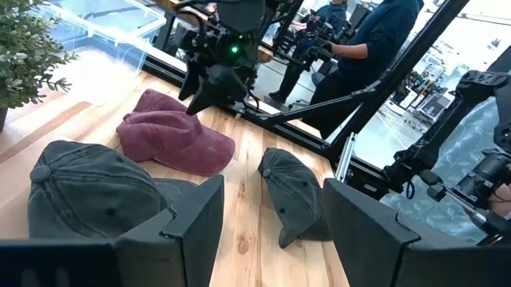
Operator: Does a push to the left in the image carry the potted plant away from or toward the carried hat near (295, 191)?
Robot: away from
Operator: Which way, right or left, should the view swing so the shot moves off the maroon hat near (164, 135) and onto the potted plant?
Robot: left
Operator: From the camera's perspective, should a hand pushing the maroon hat near (164, 135) sideways away from the gripper start on its left or right side?
Robot: right
Operator: Were the two exactly the same model, which would appear bigger in this gripper's view, the potted plant or the maroon hat near (164, 135)?
Robot: the potted plant
Operator: Which of the potted plant or the maroon hat near (164, 135) could the wrist camera touch with a shorter straight move?
Robot: the potted plant
